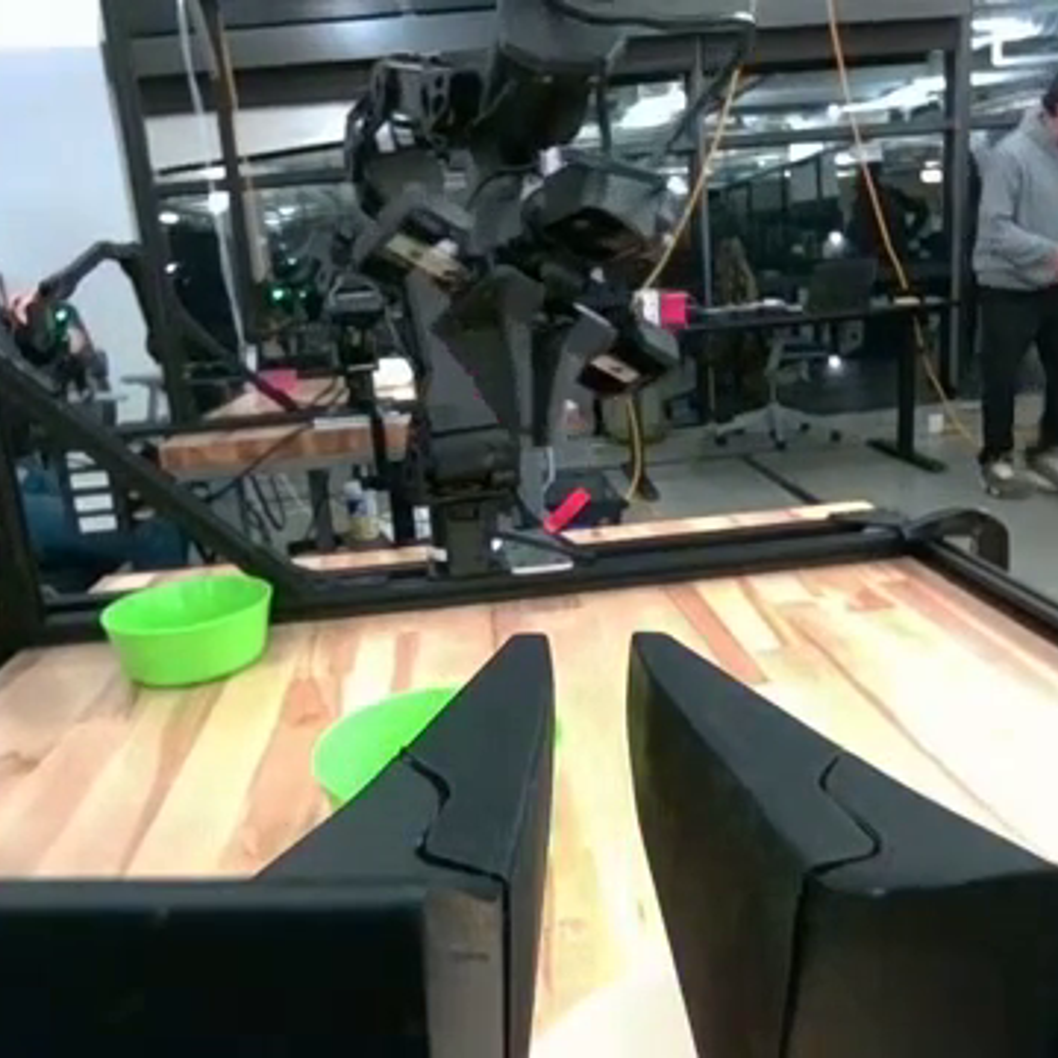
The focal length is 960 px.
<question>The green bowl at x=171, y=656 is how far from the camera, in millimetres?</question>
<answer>647 millimetres.</answer>
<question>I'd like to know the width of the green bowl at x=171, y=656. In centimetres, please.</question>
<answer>10.3 centimetres.</answer>
